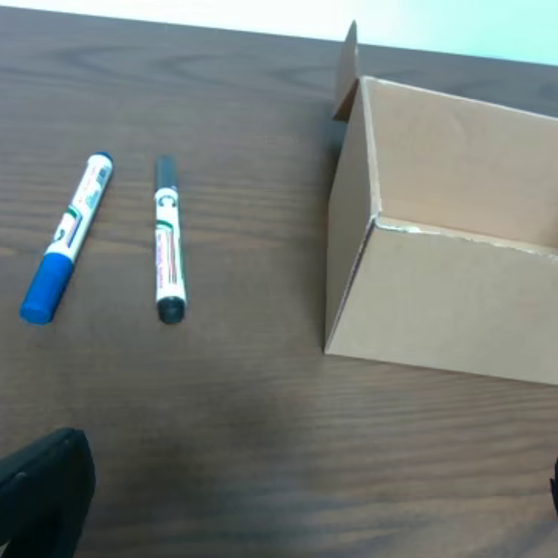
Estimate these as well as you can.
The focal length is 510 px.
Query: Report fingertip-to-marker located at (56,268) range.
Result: 8.8 inches
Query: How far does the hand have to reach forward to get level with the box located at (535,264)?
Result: 5.2 inches
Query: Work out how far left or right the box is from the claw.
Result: 3.8 inches right
